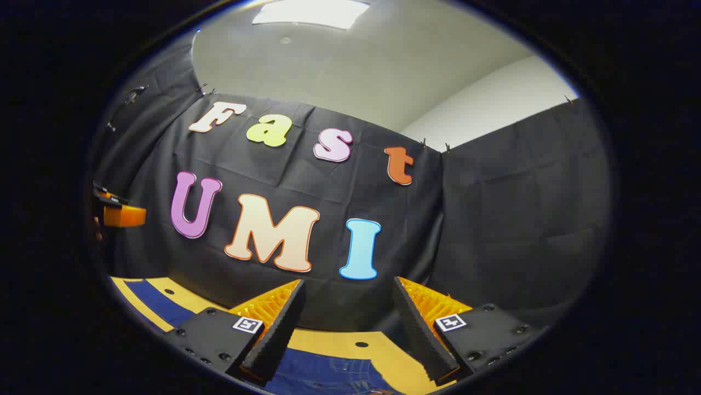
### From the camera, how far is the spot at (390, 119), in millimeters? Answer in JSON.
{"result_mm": 2167}

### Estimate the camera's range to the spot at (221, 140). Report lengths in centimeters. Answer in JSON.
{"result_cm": 71.0}

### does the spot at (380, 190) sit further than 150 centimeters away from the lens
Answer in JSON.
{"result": false}

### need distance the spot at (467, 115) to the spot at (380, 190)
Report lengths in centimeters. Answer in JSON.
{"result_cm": 131.5}

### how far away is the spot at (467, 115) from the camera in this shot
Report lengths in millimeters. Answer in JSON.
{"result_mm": 1196}

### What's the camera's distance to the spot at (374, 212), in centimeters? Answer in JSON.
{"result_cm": 82.6}

